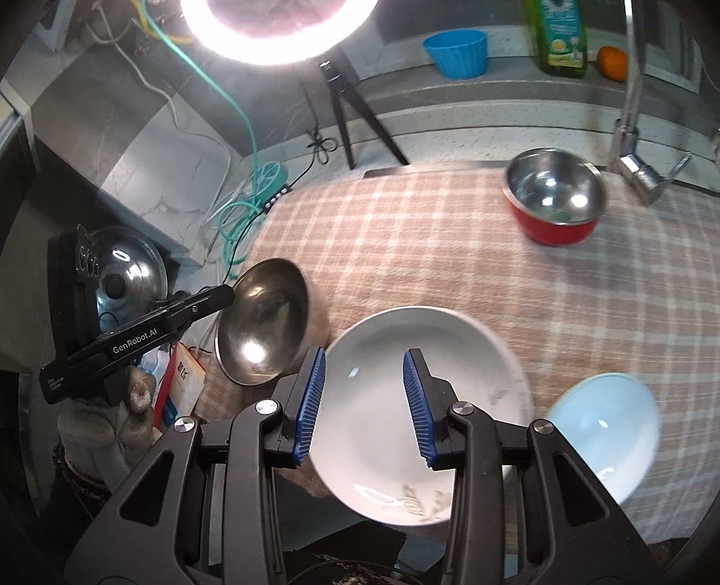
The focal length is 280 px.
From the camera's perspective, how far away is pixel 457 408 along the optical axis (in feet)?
0.245

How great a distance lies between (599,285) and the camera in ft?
0.646

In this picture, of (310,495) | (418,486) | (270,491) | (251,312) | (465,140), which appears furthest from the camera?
(465,140)

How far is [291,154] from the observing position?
1.938ft

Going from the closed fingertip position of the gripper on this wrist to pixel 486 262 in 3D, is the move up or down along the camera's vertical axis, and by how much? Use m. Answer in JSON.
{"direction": "up", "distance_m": 0.060}

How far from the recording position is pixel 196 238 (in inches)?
22.52

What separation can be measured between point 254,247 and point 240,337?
18.7cm

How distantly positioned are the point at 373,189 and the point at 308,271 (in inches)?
5.88

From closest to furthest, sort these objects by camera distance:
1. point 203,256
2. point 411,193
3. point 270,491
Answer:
point 270,491 → point 411,193 → point 203,256

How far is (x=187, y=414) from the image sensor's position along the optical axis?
0.365 meters

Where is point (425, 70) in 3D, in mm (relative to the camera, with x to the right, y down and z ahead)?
(120, -402, 395)

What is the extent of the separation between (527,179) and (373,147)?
32.4cm

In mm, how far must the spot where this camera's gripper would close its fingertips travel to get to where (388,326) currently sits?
108

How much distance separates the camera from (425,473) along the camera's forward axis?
18.5 centimetres

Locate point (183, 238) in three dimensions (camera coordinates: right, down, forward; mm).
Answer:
(-412, -108, 543)

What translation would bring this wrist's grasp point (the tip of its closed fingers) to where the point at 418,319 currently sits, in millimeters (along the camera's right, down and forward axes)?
(46, -9, 94)

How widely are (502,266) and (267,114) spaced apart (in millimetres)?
553

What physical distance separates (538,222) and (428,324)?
13.3 centimetres

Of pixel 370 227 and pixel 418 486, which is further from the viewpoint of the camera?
pixel 370 227

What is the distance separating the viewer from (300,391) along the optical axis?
88 millimetres

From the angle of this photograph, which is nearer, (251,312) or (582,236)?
(582,236)

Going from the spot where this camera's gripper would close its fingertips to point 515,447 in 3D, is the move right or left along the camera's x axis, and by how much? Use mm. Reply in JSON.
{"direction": "right", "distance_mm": 43}

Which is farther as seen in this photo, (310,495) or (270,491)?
(310,495)

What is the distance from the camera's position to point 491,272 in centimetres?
25.7

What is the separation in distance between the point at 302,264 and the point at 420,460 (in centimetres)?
28.6

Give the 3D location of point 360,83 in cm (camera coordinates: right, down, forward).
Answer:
(-0.2, -42.1, 47.1)

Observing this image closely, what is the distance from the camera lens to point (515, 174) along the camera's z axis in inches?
9.35
